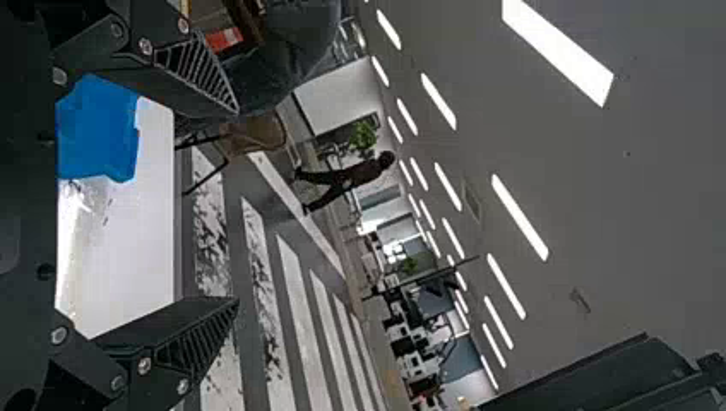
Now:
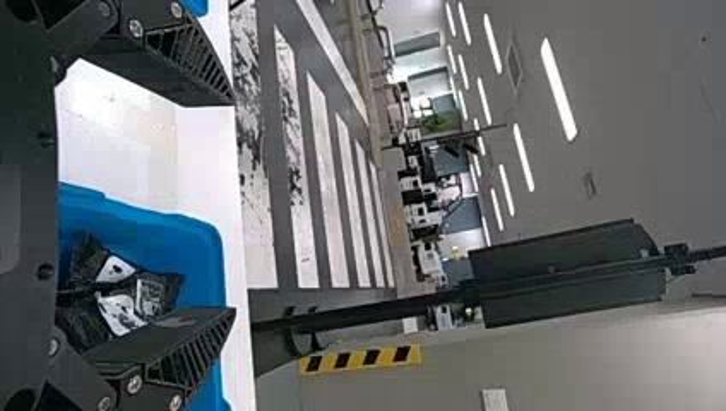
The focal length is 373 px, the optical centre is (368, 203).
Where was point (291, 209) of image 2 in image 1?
[268, 387]
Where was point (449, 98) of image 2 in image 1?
[419, 240]
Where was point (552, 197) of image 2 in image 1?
[547, 322]
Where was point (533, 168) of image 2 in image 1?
[518, 295]
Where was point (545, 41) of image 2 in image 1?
[494, 177]
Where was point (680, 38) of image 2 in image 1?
[609, 157]
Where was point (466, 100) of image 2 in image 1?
[436, 239]
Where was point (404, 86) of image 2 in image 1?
[375, 235]
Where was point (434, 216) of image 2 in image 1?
[429, 365]
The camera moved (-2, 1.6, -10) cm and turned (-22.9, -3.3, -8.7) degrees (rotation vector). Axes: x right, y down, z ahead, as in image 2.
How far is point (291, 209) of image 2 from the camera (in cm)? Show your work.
In image 1: (268, 387)
Lens distortion: small
With the camera's turn undone = (268, 387) rotated by (22.9, 3.3, 8.7) degrees = (286, 211)
Shift in x = 286 - 291 = -5 px, too small to triangulate
Depth by eye ~ 277.8 cm
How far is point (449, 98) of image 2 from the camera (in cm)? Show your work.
In image 1: (419, 240)
Lens distortion: small
With the camera's turn undone = (419, 240) rotated by (22.9, 3.3, 8.7) degrees = (449, 97)
Shift in y = 97 - 98 = -1 px, too small to triangulate
Depth by eye ~ 757.8 cm
